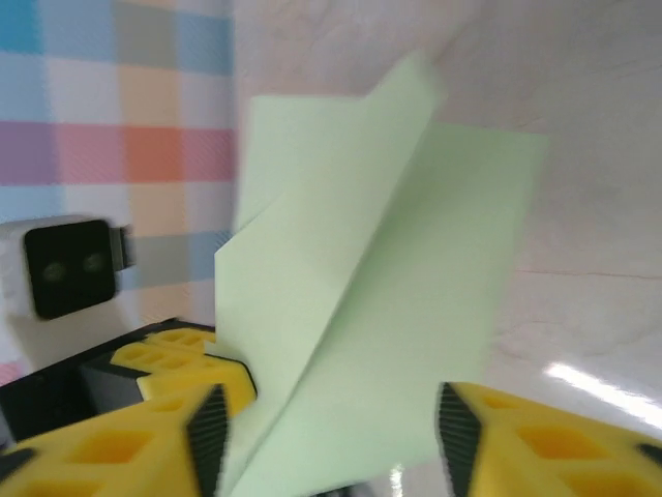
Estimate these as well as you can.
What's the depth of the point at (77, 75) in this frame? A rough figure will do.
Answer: About 56 cm
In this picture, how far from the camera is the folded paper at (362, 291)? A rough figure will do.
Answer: About 14 cm
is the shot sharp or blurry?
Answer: Fairly soft and blurry.
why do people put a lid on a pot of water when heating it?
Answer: The lid traps heat and steam, so the water boils sooner.
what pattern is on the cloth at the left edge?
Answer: It has a multicoloured check pattern.
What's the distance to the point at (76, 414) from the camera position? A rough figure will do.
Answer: About 17 cm
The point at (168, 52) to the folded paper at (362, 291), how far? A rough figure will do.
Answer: About 63 cm
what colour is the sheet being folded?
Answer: It's a pale green.
